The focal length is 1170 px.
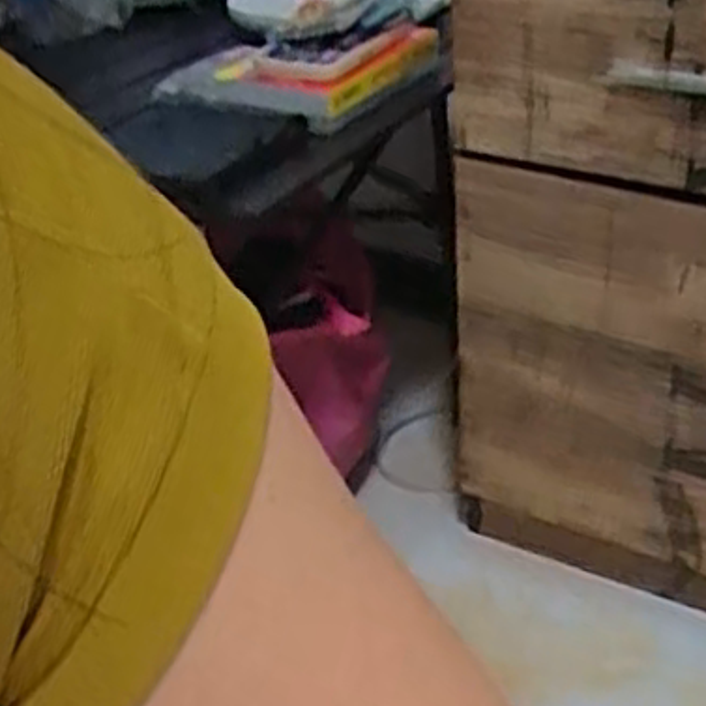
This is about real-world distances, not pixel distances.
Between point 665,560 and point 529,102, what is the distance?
0.47 metres

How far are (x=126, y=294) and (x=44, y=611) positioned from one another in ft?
0.20

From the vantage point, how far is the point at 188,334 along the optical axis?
233 millimetres

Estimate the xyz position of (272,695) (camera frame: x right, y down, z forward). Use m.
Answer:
(-0.016, 0.068, 0.237)

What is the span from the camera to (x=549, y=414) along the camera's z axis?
112.3cm

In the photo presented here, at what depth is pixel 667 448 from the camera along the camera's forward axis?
106.4 cm

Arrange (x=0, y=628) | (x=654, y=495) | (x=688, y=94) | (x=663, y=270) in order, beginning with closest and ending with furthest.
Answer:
(x=0, y=628), (x=688, y=94), (x=663, y=270), (x=654, y=495)

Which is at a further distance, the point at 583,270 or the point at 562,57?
the point at 583,270

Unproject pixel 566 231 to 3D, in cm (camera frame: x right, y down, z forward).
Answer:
(18.6, -10.6, 101.1)

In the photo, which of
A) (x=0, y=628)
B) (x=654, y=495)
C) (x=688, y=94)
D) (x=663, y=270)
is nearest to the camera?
(x=0, y=628)

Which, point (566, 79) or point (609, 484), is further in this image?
point (609, 484)

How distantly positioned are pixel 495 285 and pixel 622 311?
0.415ft

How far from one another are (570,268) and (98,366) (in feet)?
2.79

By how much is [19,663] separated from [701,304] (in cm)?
83.2

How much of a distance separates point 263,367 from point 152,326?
3.5cm

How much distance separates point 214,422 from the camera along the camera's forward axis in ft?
0.78

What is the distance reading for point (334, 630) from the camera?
250 mm

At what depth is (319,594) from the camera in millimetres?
252

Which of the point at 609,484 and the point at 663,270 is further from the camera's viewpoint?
the point at 609,484

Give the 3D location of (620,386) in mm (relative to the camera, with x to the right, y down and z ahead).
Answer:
(245, 31, 1063)

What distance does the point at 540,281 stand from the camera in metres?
1.06

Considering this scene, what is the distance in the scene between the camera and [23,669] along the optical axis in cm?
22.8

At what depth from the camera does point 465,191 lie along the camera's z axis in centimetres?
103.2
